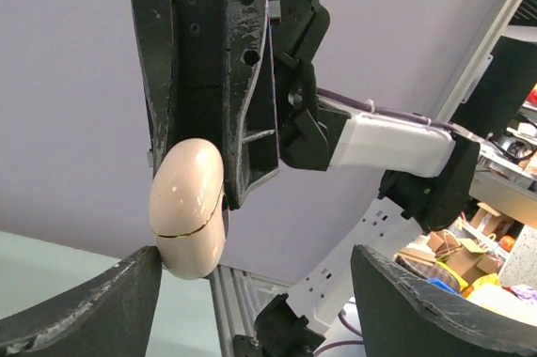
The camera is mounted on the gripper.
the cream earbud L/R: Left.
